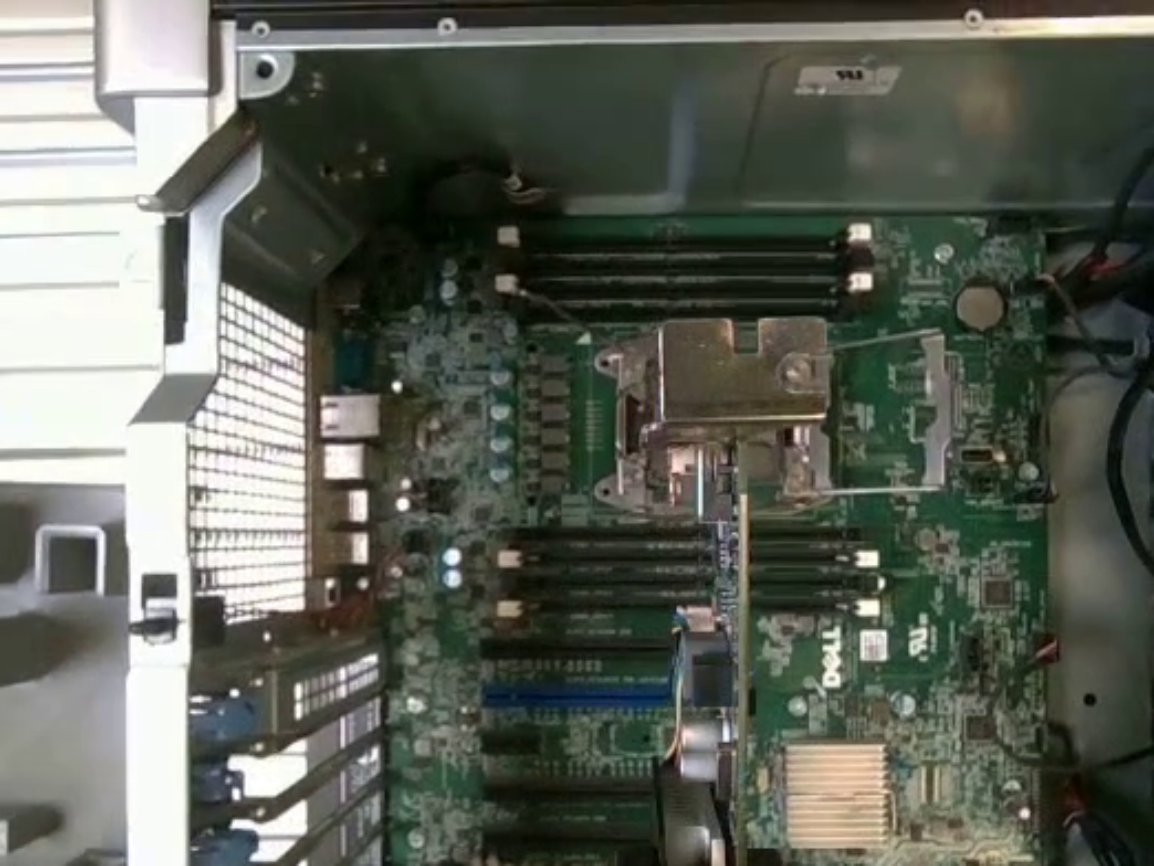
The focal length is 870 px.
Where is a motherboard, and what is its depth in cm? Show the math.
Location: (595, 513)
Opposite edges: (358, 585), (1043, 578)
Size in pixels = √((1043 − 358)² + (585 − 578)²) = 685 px
Physical size ≈ 29.3 cm
Distance from the camera = focal length × physical size / size in pixels = 870 × 29.3 / 685 = 37.2 cm
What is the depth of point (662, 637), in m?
0.375
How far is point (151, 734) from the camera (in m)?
0.229
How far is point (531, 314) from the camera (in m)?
0.375
